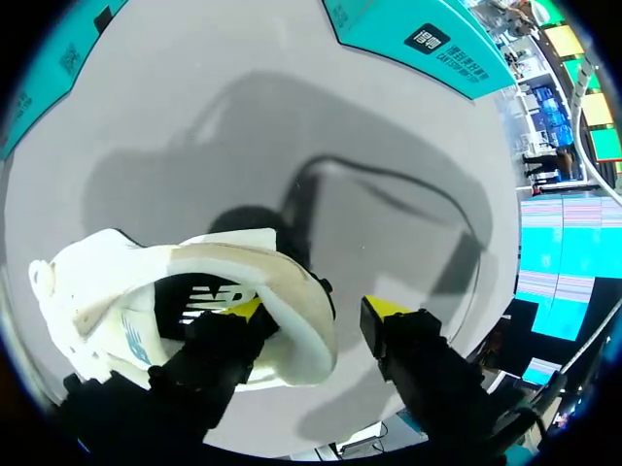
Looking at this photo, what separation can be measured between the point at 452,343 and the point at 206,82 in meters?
0.539

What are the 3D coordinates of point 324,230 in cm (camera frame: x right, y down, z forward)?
(0.8, 0.6, 19.0)

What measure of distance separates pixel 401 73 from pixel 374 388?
471 millimetres

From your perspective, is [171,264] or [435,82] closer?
[171,264]

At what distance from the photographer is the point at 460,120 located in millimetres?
279

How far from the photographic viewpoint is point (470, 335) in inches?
12.10

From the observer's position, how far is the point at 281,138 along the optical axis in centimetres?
17.6

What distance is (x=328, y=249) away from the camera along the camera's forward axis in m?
0.192

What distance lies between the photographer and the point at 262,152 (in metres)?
0.170

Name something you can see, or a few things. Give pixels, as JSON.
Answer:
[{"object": "sneaker", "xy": [147, 282]}]

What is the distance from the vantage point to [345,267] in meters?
0.198

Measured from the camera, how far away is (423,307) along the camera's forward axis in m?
0.240

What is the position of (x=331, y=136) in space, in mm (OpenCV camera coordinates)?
(17, -87, 192)

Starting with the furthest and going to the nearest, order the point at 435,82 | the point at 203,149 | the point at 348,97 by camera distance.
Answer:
the point at 435,82, the point at 348,97, the point at 203,149

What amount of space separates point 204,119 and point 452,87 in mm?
437

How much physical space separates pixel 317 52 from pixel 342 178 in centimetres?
16.5

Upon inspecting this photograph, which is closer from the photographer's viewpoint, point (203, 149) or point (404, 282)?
point (203, 149)

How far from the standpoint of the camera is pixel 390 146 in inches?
8.54
